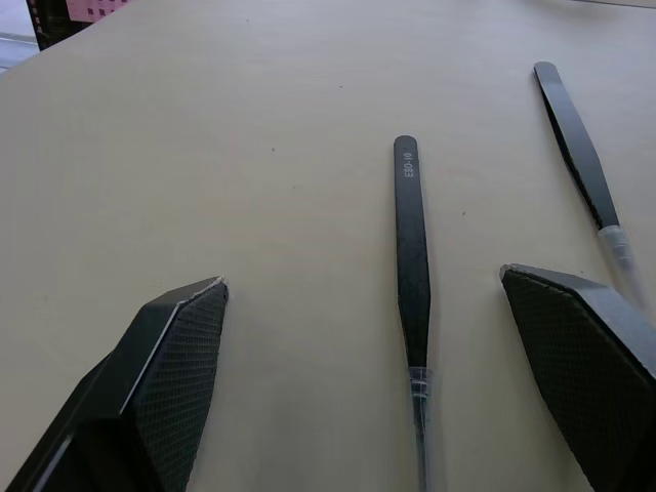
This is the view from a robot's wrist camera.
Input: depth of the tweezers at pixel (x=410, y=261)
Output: 4.0 inches.
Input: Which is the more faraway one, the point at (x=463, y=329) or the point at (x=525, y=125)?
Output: The point at (x=525, y=125).
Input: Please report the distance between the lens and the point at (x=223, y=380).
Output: 3.4 inches.
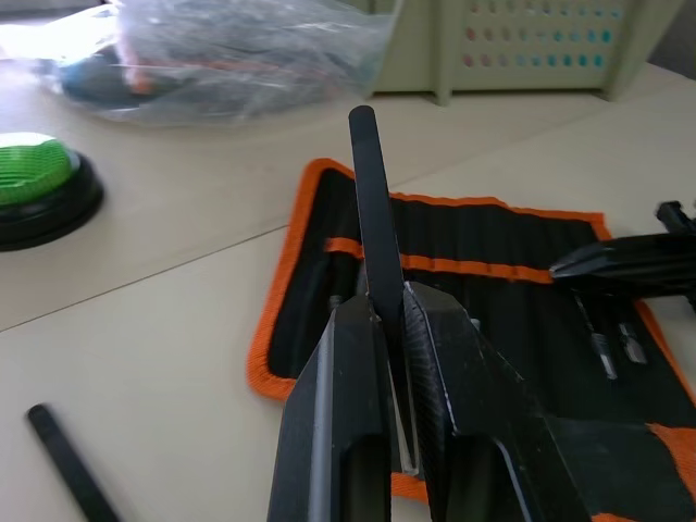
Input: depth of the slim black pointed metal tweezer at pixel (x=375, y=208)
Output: 4.3 inches.
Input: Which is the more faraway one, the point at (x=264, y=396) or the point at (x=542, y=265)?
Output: The point at (x=542, y=265).
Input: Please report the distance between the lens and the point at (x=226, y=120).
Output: 13.1 inches.
